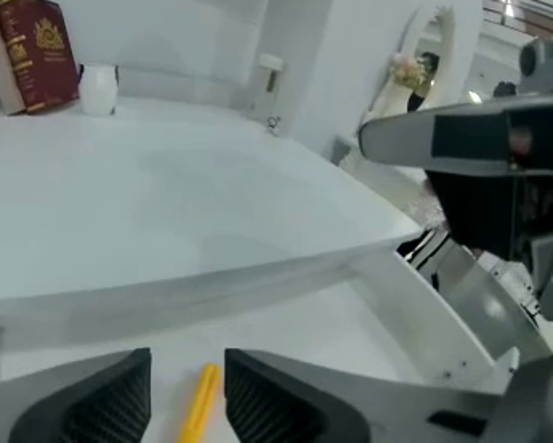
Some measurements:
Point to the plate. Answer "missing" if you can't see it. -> missing
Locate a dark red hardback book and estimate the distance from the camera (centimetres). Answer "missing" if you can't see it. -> [36, 50], 23 cm
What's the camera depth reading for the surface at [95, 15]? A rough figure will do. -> around 35 cm
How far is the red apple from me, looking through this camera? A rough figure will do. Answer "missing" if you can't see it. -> missing
